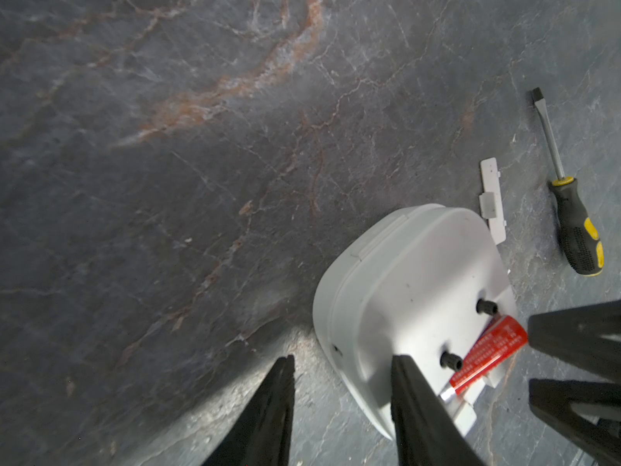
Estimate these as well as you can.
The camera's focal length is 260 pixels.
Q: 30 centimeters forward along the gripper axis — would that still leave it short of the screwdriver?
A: No.
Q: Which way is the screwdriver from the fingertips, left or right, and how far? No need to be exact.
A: 20 centimeters to the right, more or less.
